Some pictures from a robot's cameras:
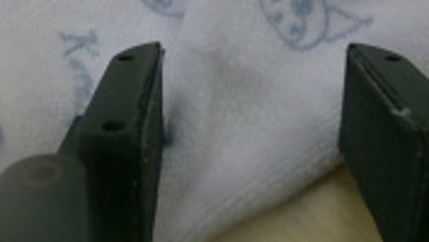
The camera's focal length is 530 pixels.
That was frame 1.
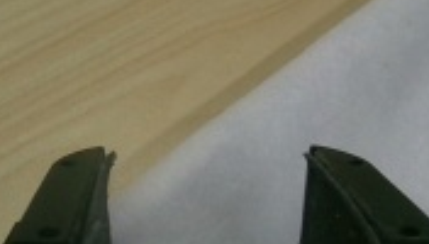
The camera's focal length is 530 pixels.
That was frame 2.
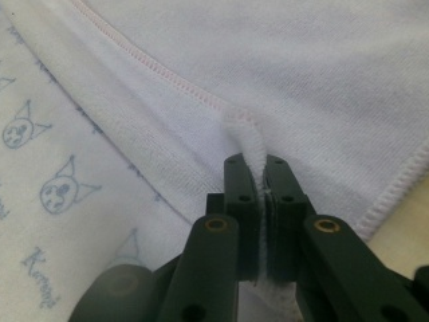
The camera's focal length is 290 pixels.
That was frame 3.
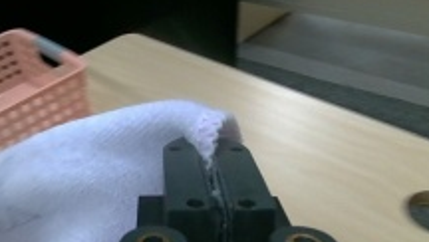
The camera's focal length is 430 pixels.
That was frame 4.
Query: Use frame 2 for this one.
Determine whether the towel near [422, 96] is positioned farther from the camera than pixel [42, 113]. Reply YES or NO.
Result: YES
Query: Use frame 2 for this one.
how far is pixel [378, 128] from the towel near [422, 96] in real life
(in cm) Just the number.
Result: 2.6
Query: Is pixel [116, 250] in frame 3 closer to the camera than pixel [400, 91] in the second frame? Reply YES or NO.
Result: YES
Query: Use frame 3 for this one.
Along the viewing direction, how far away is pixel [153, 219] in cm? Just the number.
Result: 12.3
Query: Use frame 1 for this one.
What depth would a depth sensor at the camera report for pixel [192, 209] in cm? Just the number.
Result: 10.3
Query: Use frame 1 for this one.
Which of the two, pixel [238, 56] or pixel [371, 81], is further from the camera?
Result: pixel [238, 56]
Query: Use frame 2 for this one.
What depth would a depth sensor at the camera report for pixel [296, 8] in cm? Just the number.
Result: 19.5
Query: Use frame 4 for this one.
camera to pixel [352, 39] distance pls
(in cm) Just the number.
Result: 196.4
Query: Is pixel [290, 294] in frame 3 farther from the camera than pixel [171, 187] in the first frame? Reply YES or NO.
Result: NO
